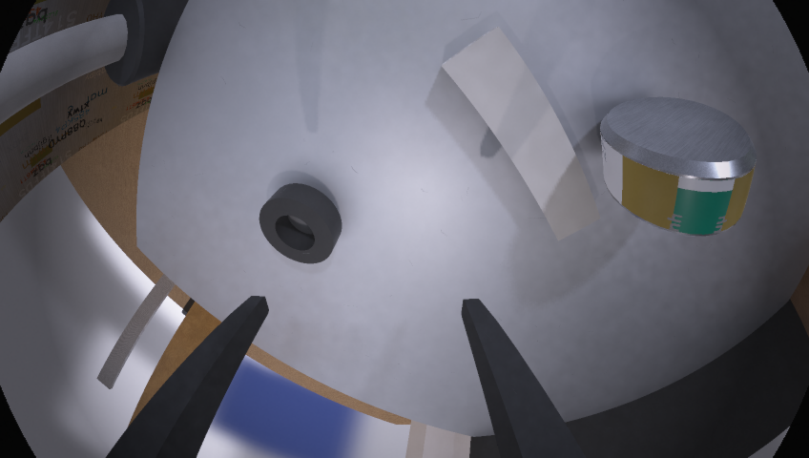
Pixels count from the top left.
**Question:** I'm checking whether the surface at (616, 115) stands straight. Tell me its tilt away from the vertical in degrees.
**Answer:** 0

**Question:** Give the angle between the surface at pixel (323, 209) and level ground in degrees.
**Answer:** 90

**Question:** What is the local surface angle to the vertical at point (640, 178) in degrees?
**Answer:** 26

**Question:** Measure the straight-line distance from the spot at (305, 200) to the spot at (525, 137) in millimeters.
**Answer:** 133

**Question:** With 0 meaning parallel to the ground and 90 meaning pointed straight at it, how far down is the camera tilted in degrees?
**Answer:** 50

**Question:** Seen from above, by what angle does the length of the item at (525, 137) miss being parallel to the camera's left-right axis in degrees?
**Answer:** 48

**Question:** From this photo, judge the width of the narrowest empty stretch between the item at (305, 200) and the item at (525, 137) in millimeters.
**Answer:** 111

